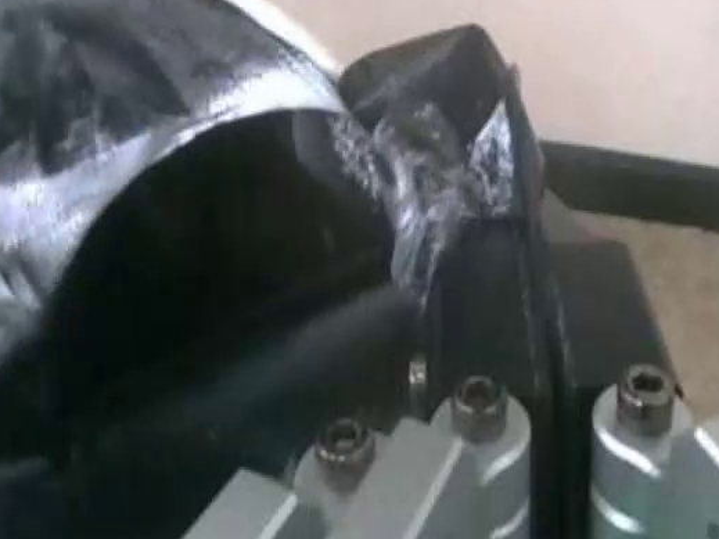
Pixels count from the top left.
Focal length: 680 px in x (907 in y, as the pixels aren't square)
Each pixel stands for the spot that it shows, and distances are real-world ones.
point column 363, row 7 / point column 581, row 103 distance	7.1 inches.
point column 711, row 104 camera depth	18.5 inches.
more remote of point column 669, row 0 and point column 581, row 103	Point column 581, row 103.
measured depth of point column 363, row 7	20.6 inches.
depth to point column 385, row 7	20.3 inches.
